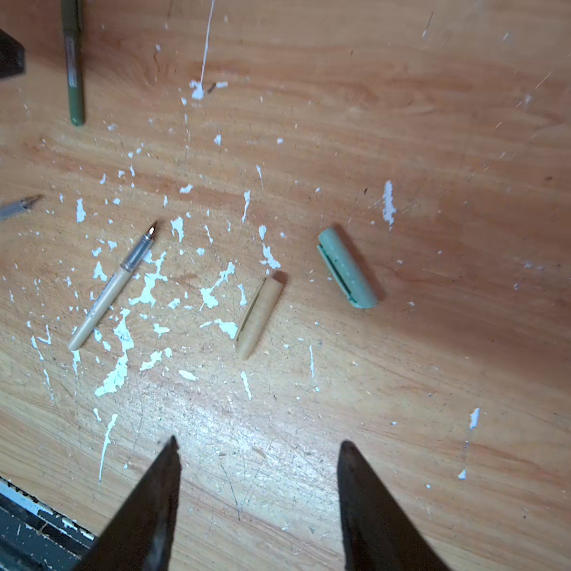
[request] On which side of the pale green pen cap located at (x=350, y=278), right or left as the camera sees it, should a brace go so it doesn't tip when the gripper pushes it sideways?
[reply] right
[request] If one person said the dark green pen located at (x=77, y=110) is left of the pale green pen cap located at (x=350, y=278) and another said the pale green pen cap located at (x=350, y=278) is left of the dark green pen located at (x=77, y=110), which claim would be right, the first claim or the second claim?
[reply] the first claim
